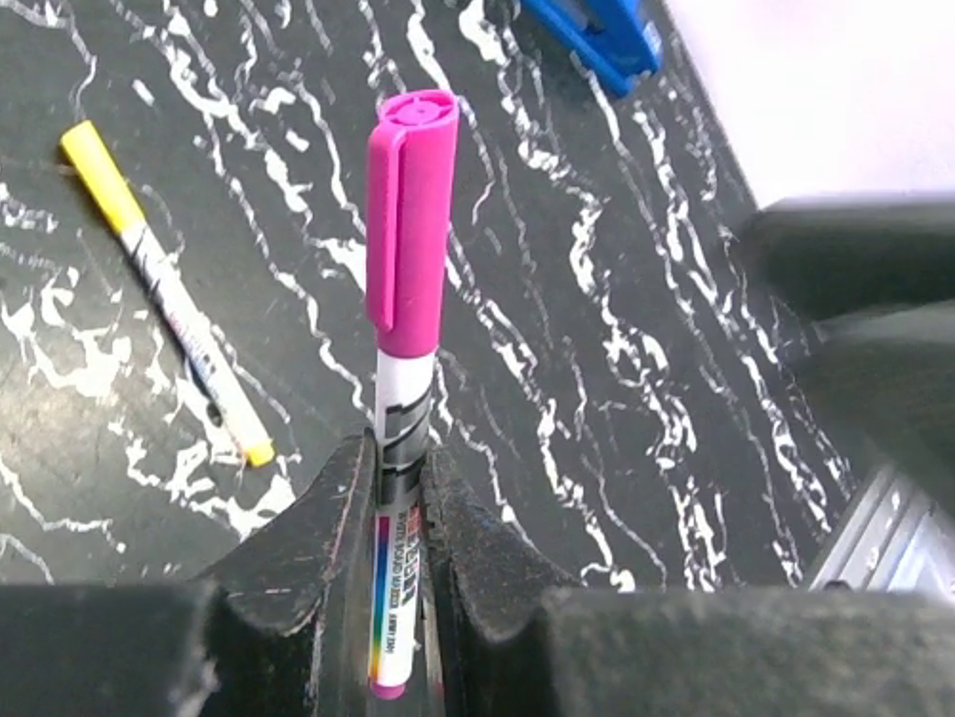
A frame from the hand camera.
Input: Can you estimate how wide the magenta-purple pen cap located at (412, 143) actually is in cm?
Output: 1.3
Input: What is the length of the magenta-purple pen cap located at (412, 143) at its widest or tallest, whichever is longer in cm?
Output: 4.1
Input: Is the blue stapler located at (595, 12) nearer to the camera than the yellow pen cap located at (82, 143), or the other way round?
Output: yellow pen cap
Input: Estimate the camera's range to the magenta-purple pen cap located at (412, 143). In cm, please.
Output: 10.5
